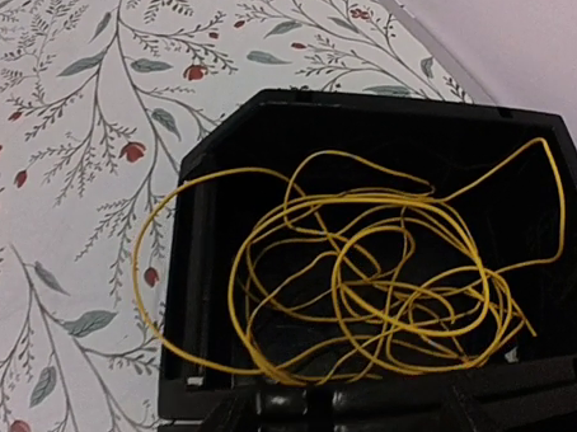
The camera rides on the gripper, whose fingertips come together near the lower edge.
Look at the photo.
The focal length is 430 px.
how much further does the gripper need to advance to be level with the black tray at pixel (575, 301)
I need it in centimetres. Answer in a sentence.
Counting only the direction the gripper points, the black tray at pixel (575, 301) is ahead of the jaw tips by 6.5 centimetres.
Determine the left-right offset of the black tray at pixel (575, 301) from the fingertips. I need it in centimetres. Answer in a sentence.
The lateral move that lines the hand up with the black tray at pixel (575, 301) is 10.0 centimetres right.
